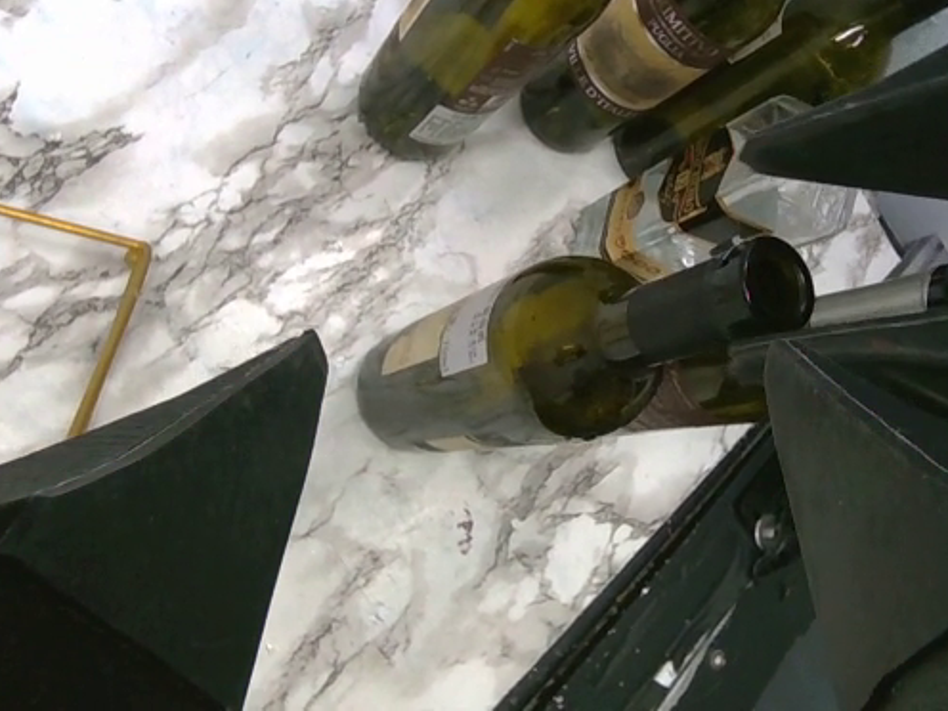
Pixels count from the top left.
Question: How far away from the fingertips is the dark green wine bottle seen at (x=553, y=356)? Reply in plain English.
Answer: Looks like 0.125 m.

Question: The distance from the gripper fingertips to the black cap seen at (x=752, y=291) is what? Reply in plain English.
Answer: The gap is 0.080 m.

